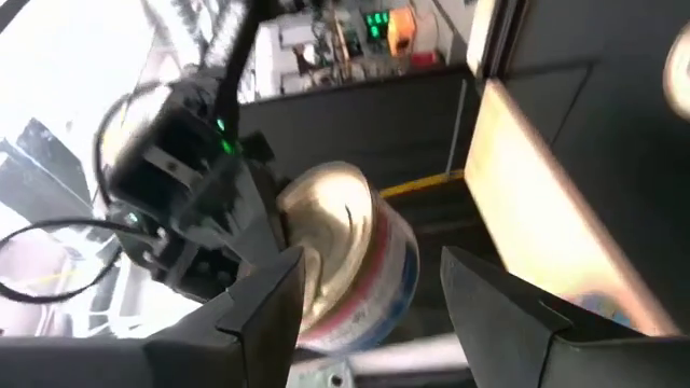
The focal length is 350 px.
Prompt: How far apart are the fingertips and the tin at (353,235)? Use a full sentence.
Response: The straight-line distance between the gripper tips and the tin at (353,235) is 0.042 m.

